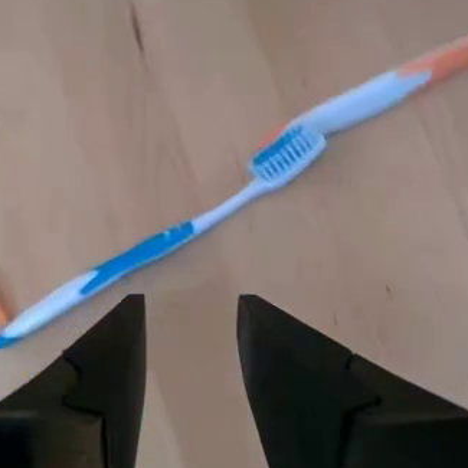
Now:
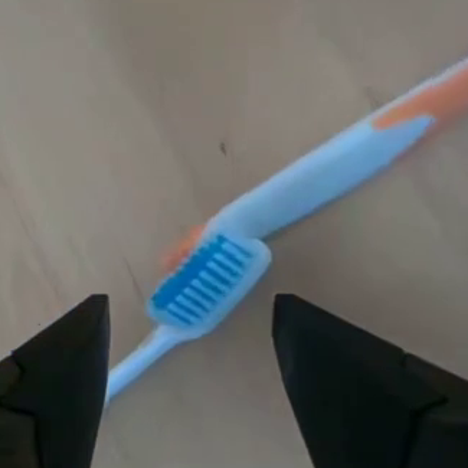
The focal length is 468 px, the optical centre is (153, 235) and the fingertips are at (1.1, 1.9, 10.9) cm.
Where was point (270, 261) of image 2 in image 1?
[324, 147]
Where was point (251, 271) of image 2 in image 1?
[314, 149]
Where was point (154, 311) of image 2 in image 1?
[253, 167]
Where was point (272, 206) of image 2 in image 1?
[330, 116]
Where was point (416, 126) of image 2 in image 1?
[422, 77]
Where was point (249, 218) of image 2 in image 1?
[316, 121]
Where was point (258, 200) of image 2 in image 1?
[322, 112]
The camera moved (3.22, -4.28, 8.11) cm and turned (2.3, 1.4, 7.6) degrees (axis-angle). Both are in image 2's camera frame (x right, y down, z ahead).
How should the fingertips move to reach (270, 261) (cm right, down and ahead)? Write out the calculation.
Match in image 1: (324, 147)
Lens distortion: small
With the camera's turn undone = (324, 147) rotated by (-2.3, -1.4, -7.6) degrees = (298, 146)
Disparity in y = 146 − 261 = -115 px
Pixels from centre = 146 − 235 = -89 px
Depth = (focal length × move down − pixels from centre × move ahead) ÷ disparity = (468 × (-4.28) − (-89) × 8.11) ÷ (-115) = (-2003.04 − (-721.79)) ÷ (-115) = -1281.25 ÷ (-115) = 11.1 cm
Right of the camera = (x − centre x) × depth ÷ focal length = (270 − 153) × 11.1 ÷ 468 = 2.8 cm
Down from the camera = (y − centre y) × depth ÷ focal length = (261 − 235) × 11.1 ÷ 468 = 0.6 cm
From the fingertips = (right, down, depth) − fingertips = (2.8, 0.6, 11.1) − (1.1, 1.9, 10.9) = (1.7, -1.3, 0.2) cm
Between the fingers? maybe
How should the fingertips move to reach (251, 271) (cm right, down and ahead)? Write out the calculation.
Match in image 1: (314, 149)
Lens distortion: small
With the camera's turn undone = (314, 149) rotated by (-2.3, -1.4, -7.6) degrees = (289, 149)
Disparity in y = 149 − 271 = -122 px
Pixels from centre = 149 − 235 = -86 px
Depth = (focal length × move down − pixels from centre × move ahead) ÷ disparity = (468 × (-4.28) − (-86) × 8.11) ÷ (-122) = (-2003.04 − (-697.46)) ÷ (-122) = -1305.58 ÷ (-122) = 10.7 cm
Right of the camera = (x − centre x) × depth ÷ focal length = (251 − 153) × 10.7 ÷ 468 = 2.2 cm
Down from the camera = (y − centre y) × depth ÷ focal length = (271 − 235) × 10.7 ÷ 468 = 0.8 cm
From the fingertips = (right, down, depth) − fingertips = (2.2, 0.8, 10.7) − (1.1, 1.9, 10.9) = (1.1, -1.1, -0.2) cm
Between the fingers? maybe
